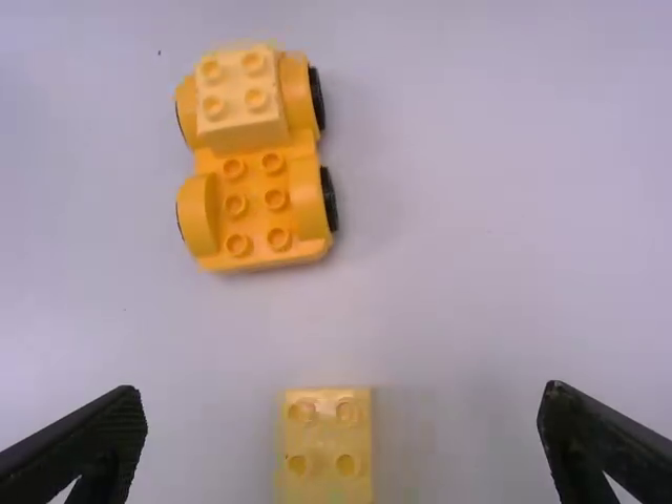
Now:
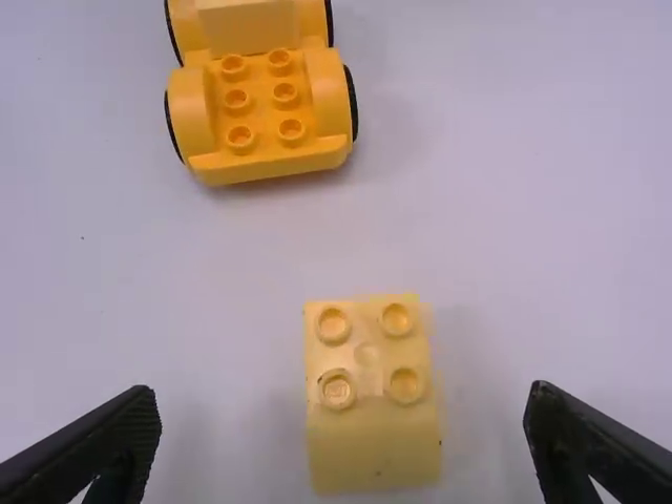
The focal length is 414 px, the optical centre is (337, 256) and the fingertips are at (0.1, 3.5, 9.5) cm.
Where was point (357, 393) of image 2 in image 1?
[312, 469]
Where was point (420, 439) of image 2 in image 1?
out of view
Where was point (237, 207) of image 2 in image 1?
[241, 284]
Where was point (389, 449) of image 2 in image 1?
out of view
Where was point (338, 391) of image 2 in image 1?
[299, 466]
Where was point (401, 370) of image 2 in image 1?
[345, 455]
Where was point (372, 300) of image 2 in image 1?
[330, 398]
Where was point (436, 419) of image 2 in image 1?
[369, 492]
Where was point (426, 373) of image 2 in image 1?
[365, 458]
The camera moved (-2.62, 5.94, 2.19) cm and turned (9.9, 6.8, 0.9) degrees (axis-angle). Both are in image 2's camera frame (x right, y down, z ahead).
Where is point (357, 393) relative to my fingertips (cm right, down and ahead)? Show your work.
Match in image 1: (312, 469)
Lens distortion: small
With the camera's turn undone = (312, 469) rotated by (-9.9, -6.8, -0.9) degrees = (261, 575)
Disparity in y = 575 - 393 = 182 px
Pixels from centre = 575 - 256 = 319 px
Depth = (focal length · move down - pixels from centre · move ahead) / disparity = (414 · 5.94 - 319 · 2.19) / 182 = (2459.16 - 698.61) / 182 = 1760.55 / 182 = 9.7 cm
Right of the camera = (x - centre x) · depth / focal length = (357 - 337) · 9.7 / 414 = 0.5 cm
Down from the camera = (y - centre y) · depth / focal length = (393 - 256) · 9.7 / 414 = 3.2 cm
Offset = (right, down, depth) - fingertips = (0.5, 3.2, 9.7) - (0.1, 3.5, 9.5) = (0.4, -0.3, 0.2) cm
Would the fingertips close on that exact spot? yes
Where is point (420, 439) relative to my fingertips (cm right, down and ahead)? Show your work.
Match in image 1: out of view, so can't triangulate
Estimated depth ≈ 9.4 cm
Right of the camera = (x - centre x) · depth / focal length = (420 - 337) · 9.4 / 414 = 1.9 cm
Down from the camera = (y - centre y) · depth / focal length = (439 - 256) · 9.4 / 414 = 4.2 cm
Offset = (right, down, depth) - fingertips = (1.9, 4.2, 9.4) - (0.1, 3.5, 9.5) = (1.8, 0.7, -0.1) cm
Would the fingertips close on that exact spot? yes
